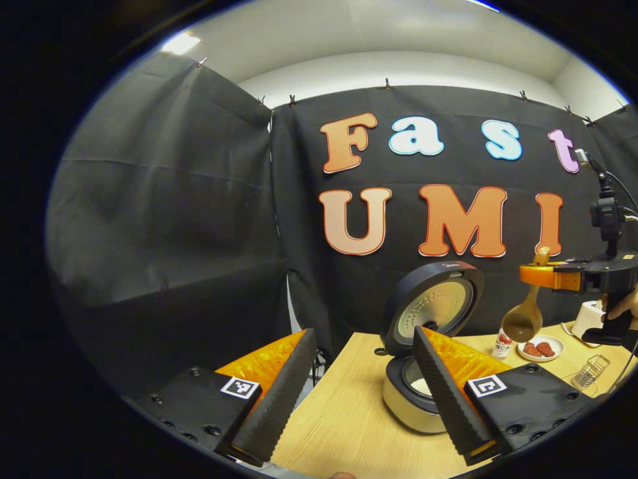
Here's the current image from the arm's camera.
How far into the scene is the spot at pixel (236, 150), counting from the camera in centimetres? 82.3 cm or so.
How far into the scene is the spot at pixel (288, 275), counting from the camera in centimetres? 107.9 cm or so.
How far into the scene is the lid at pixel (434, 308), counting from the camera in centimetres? 37.4 cm or so.
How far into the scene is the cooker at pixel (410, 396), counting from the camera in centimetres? 25.4 cm or so.
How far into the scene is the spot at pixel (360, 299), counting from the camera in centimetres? 90.7 cm or so.
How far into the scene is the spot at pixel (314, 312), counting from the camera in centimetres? 105.8 cm or so.
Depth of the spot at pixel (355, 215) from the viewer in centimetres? I'd say 87.4 cm.
